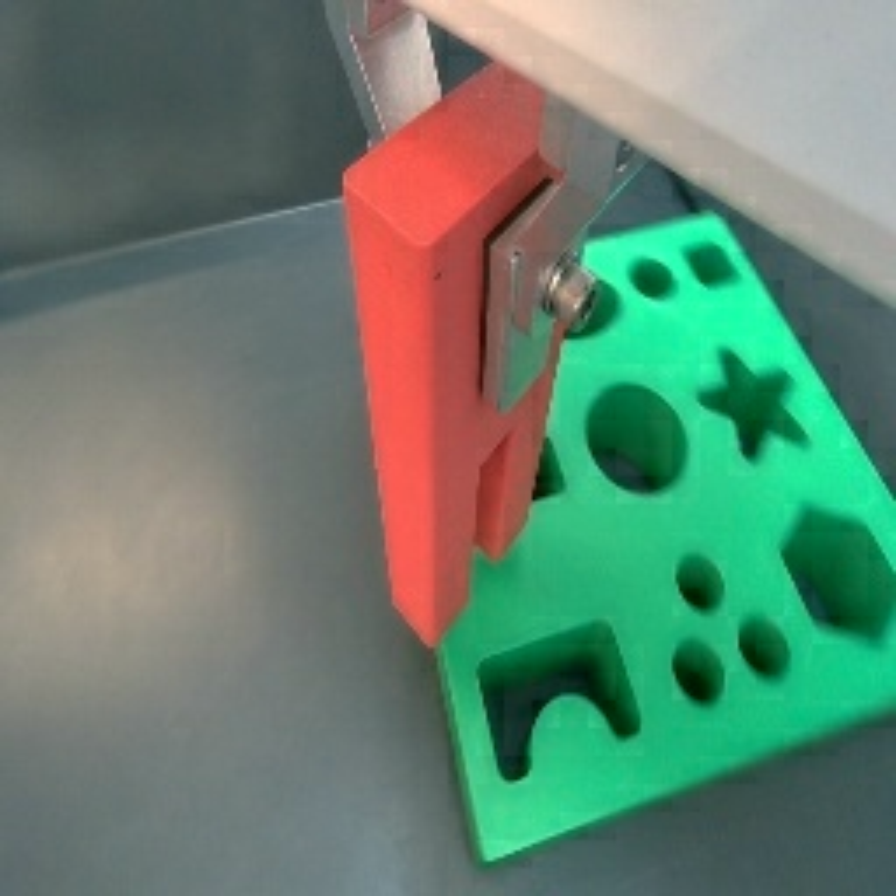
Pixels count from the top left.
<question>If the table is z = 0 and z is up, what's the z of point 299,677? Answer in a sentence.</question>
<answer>Its height is 0 mm.</answer>
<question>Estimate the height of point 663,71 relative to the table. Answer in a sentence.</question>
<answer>Its height is 247 mm.</answer>
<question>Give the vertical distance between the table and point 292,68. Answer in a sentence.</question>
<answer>It's 79 mm up.</answer>
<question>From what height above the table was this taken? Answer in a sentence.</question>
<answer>The camera is at 284 mm.</answer>
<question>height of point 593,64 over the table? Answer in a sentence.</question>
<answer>It's 245 mm up.</answer>
